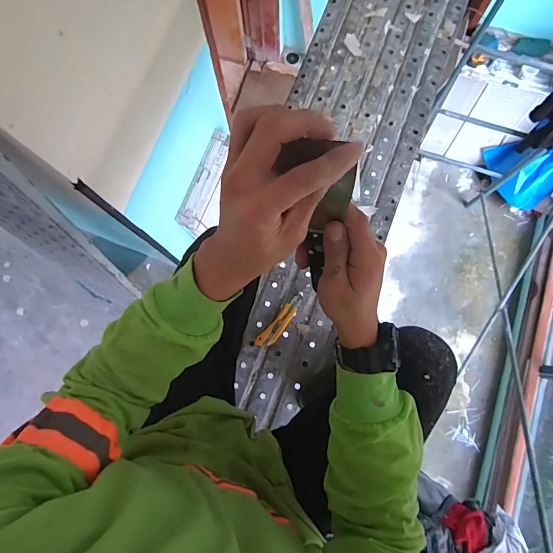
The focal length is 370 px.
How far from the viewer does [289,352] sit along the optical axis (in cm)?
87.2

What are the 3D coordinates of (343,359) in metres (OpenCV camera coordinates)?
(0.068, 0.085, 0.372)

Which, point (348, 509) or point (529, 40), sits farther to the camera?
point (529, 40)

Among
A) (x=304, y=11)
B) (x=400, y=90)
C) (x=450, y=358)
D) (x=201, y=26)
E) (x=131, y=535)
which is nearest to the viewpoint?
(x=131, y=535)

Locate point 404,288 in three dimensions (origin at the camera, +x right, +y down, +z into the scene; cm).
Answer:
(83.1, 7.8, 237.1)

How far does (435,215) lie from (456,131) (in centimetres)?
53.0

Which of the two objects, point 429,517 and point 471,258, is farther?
point 471,258

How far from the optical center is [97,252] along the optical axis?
55.63 inches

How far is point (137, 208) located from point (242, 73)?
5.213ft

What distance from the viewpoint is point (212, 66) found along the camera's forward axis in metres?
1.664

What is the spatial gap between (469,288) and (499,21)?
5.127 feet

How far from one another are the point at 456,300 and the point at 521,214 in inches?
27.65

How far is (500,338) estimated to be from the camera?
214.9 cm

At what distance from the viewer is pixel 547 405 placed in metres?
2.032

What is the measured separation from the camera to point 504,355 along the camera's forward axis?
2145 millimetres

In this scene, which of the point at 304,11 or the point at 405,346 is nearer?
the point at 405,346

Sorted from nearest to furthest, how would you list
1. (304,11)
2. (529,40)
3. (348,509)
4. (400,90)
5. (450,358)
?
(348,509) → (450,358) → (400,90) → (529,40) → (304,11)

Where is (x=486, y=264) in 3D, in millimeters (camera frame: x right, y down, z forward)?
(1345, -77, 2344)

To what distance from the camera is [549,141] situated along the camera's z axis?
63.16 inches

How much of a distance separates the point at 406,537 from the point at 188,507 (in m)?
0.209

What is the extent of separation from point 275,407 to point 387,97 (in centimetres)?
84.1

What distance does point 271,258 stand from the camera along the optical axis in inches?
11.08

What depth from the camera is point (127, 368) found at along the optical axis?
0.354 meters
